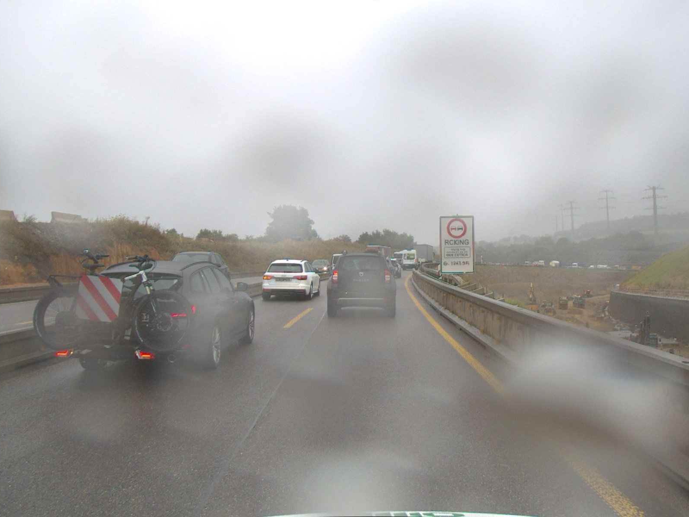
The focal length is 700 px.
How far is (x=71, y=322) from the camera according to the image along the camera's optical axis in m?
7.78

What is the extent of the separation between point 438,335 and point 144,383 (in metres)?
18.2

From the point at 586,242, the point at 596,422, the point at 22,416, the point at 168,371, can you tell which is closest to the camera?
the point at 596,422

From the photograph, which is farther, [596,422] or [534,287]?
[534,287]

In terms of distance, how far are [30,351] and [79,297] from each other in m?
0.73

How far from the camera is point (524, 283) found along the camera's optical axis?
81.2ft

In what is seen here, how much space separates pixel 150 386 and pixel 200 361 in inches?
27.1

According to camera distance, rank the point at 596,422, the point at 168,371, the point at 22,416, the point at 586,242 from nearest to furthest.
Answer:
the point at 596,422 < the point at 22,416 < the point at 168,371 < the point at 586,242

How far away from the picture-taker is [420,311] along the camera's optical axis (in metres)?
25.2

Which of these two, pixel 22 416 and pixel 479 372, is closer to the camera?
pixel 22 416

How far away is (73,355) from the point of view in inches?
306

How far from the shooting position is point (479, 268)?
82.3 ft

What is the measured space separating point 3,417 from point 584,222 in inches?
816

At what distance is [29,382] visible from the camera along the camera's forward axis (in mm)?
7571

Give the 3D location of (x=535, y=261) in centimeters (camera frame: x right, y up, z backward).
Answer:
(686, -9, -2461)

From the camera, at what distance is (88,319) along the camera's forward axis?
7.78 meters

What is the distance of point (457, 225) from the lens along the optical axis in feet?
82.6

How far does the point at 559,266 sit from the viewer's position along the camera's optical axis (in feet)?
79.8

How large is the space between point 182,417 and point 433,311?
18001mm

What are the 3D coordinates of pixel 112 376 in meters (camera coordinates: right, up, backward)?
(-2.56, -1.24, -7.80)

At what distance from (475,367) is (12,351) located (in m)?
19.3

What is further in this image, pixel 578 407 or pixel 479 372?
pixel 479 372

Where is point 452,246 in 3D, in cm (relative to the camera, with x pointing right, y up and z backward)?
(393, 43, -2521)
